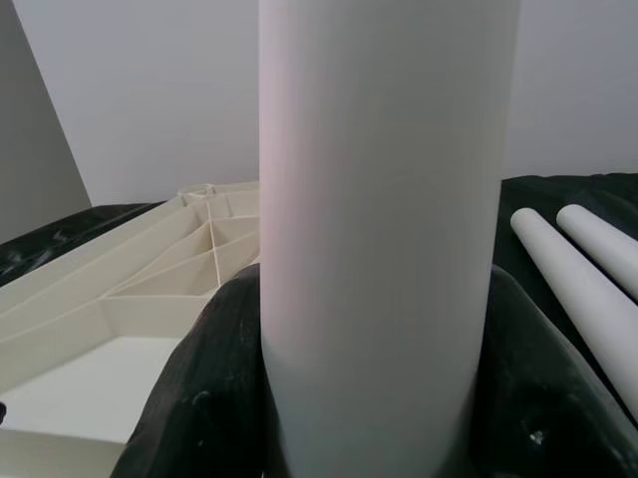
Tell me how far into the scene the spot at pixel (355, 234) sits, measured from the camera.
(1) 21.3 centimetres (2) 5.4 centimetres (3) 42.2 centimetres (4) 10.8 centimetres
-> (2) 5.4 centimetres
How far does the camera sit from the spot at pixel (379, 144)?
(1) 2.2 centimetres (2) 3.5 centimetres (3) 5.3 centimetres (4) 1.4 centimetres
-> (3) 5.3 centimetres
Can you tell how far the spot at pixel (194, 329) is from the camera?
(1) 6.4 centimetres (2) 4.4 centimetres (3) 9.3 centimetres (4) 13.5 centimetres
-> (1) 6.4 centimetres
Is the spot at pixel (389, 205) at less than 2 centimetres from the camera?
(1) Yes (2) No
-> (2) No
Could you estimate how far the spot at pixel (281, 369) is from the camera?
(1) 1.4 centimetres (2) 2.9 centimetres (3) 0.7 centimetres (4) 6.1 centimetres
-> (4) 6.1 centimetres
